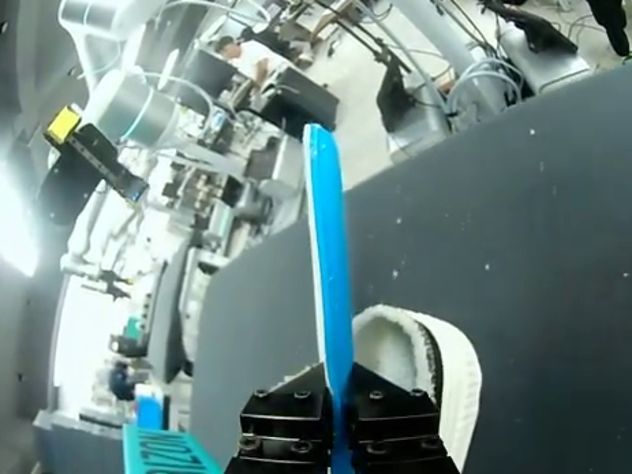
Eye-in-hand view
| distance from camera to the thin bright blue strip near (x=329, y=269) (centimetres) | 9.3 |
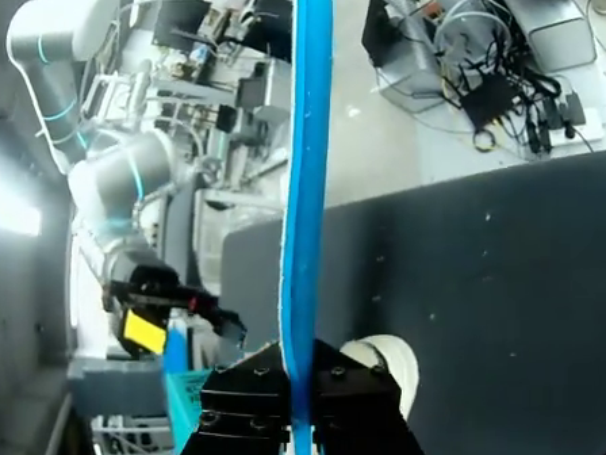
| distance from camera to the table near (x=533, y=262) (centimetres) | 16.1 |
